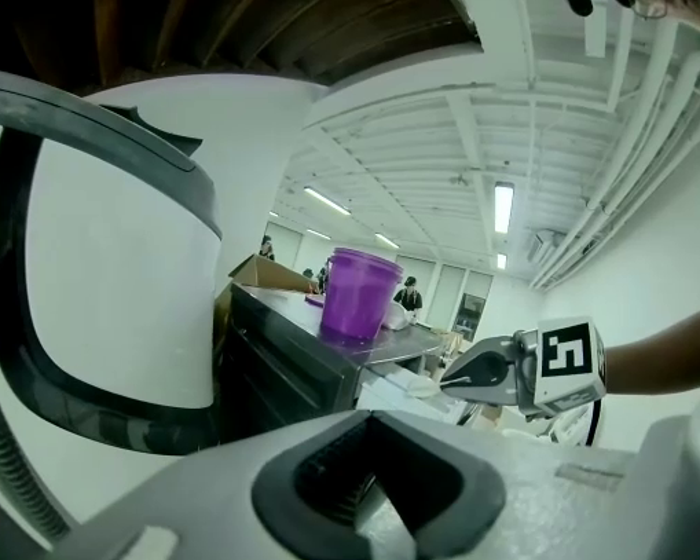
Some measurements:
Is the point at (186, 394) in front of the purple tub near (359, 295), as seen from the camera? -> Yes
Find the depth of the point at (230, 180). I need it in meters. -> 1.27
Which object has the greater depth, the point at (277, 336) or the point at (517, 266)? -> point at (517, 266)
